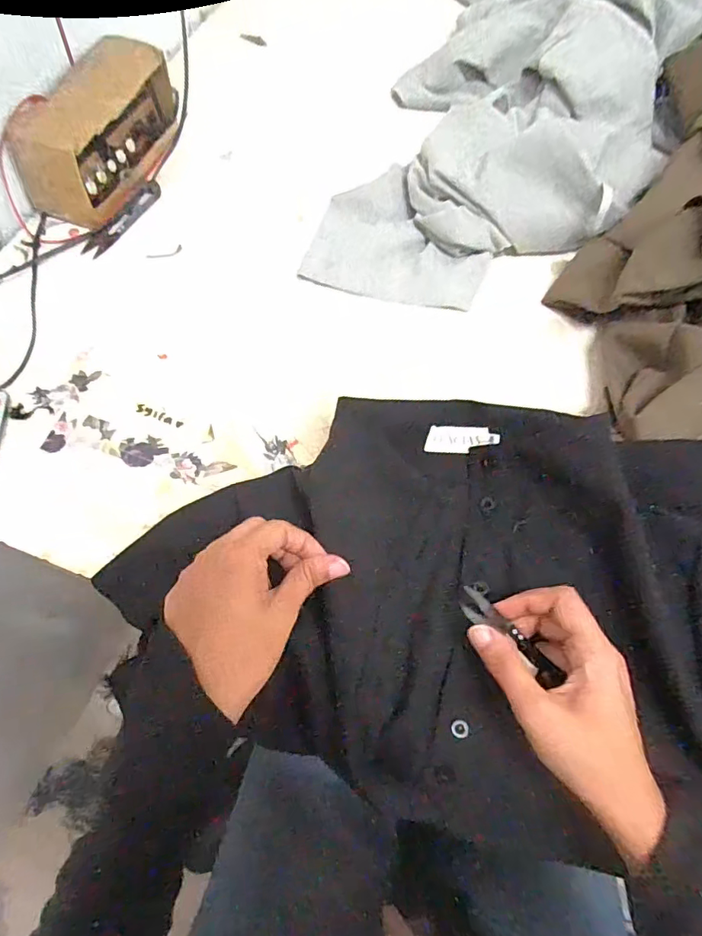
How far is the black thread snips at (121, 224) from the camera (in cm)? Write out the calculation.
Edges: (83, 253), (160, 188)
Real span ≈ 10.2 cm
Span in the image = √((160 - 83)² + (253 - 188)²) = 101 px
Focal length ≈ 510 px
Distance = focal length × real span / span in the image = 510 × 10.2 / 101 = 51.5 cm
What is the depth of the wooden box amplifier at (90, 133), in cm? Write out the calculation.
Edges: (21, 188), (168, 69)
Real span ≈ 19.0 cm
Span in the image = √((168 - 21)² + (188 - 69)²) = 189 px
Distance = focal length × real span / span in the image = 510 × 19.0 / 189 = 51.3 cm
